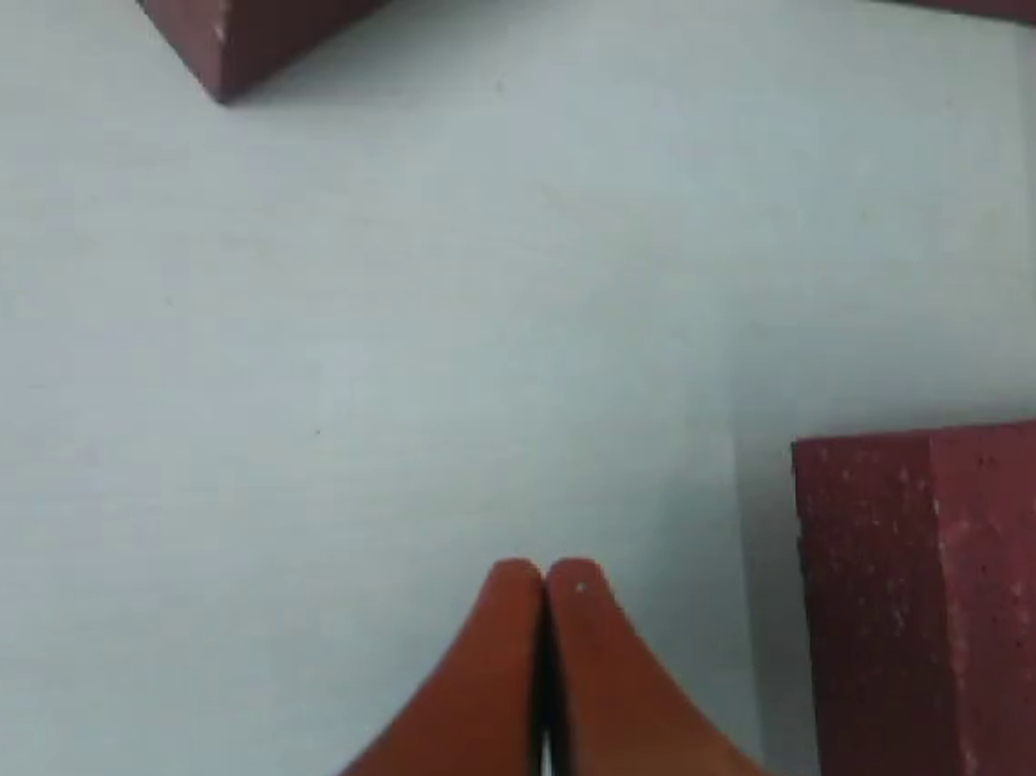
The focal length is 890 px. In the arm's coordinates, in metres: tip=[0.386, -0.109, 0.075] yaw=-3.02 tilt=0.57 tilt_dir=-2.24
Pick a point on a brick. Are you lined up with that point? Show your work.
Brick: at (960, 543)
Going straight down, the gripper lands at: (383, 547)
Offset right in the picture ~ 0.113 m
Offset up in the picture ~ 0.002 m
Picture right, in the arm's axes = (cos(yaw), sin(yaw)) = (cos(-3.02), sin(-3.02)) = (-0.993, -0.121)
Picture up, in the arm's axes = (-sin(yaw), cos(yaw)) = (0.121, -0.993)
Move = offset right * picture right + offset up * picture up = 0.113 * (-0.993, -0.121) + 0.002 * (0.121, -0.993) = (-0.112, -0.016) m
New position = tip + move = (0.386, -0.109) + (-0.112, -0.016) = (0.274, -0.125) m
Distance to move = sqrt((-0.112)**2 + (-0.016)**2) = 0.113 m
Lined up (within 0.02 m)? 0.113 >= 0.02, so no
